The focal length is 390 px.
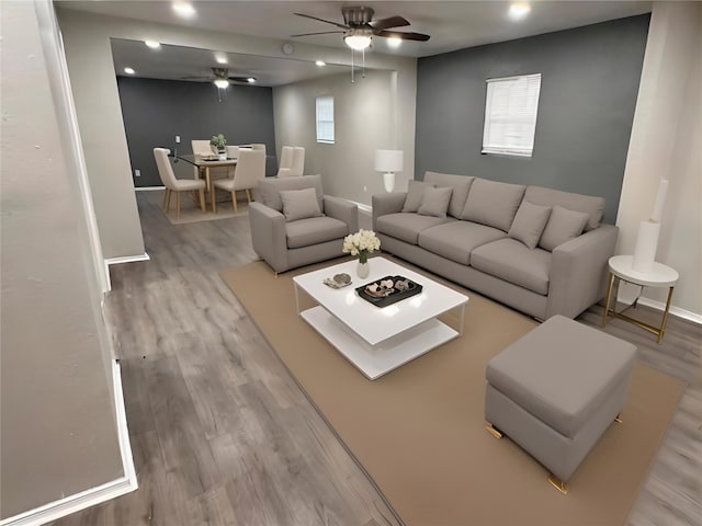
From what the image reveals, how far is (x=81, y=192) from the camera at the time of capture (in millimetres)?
2379

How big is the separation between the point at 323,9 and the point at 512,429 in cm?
345

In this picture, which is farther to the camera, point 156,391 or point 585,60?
point 585,60

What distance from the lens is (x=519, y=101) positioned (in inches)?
176

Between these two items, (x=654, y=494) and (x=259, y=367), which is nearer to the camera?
(x=654, y=494)

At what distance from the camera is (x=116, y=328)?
9.82 ft

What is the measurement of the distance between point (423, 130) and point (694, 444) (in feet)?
16.0

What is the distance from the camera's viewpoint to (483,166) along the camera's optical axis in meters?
5.00

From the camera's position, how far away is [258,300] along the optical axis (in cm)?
338

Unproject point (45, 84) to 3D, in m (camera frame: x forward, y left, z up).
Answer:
(1.25, 0.99, 0.58)

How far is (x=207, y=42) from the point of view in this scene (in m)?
4.09

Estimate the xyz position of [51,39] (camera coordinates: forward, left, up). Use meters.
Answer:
(2.03, 1.58, 1.18)

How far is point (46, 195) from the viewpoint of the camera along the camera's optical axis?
1.31 m

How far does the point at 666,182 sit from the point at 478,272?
1.41 metres

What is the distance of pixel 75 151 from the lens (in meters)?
2.55

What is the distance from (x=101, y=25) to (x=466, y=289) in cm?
423

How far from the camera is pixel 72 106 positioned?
11.3 ft

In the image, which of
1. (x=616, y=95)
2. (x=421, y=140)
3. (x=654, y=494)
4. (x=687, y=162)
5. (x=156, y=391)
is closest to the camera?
(x=654, y=494)

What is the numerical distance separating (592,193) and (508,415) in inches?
121

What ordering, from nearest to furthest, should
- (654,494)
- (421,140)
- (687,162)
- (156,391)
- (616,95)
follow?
(654,494) → (156,391) → (687,162) → (616,95) → (421,140)

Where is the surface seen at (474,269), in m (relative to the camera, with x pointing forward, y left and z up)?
(3.36, -1.08, -0.05)

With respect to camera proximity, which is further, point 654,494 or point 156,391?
point 156,391

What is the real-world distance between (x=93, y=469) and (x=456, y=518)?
152cm
